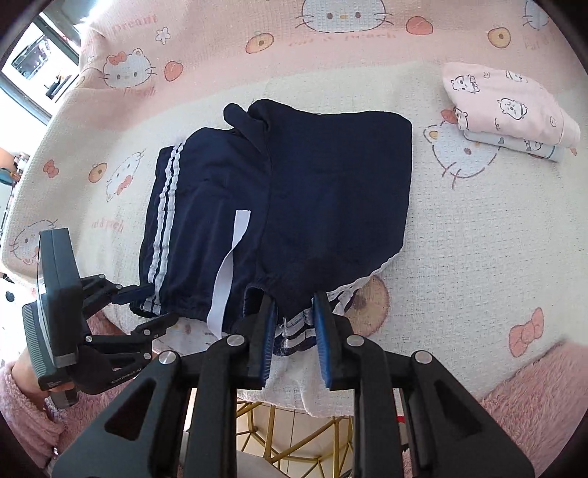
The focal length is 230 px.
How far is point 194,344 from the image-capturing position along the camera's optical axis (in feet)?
0.718

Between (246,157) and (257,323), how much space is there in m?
0.219

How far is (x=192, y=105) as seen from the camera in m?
0.362

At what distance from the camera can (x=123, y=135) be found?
435 millimetres

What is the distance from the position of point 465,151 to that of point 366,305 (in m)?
0.215

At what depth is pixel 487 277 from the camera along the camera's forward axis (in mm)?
156

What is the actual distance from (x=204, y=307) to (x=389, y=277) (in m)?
0.188

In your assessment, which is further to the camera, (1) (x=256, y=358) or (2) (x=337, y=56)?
(2) (x=337, y=56)

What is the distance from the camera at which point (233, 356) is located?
69mm

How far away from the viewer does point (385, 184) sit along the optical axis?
0.696ft

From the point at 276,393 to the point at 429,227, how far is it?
0.726ft

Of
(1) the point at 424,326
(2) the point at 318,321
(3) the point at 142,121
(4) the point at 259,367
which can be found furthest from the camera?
(3) the point at 142,121

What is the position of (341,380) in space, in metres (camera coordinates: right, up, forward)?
(0.015, -0.045, 0.064)

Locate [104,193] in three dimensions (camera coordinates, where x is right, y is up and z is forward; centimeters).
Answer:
(-44.7, 11.8, 38.4)

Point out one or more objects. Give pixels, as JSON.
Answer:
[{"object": "folded pink garment", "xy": [506, 107]}]

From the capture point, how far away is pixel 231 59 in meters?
0.375

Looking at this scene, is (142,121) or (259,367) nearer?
(259,367)

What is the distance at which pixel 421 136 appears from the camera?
8.64 inches
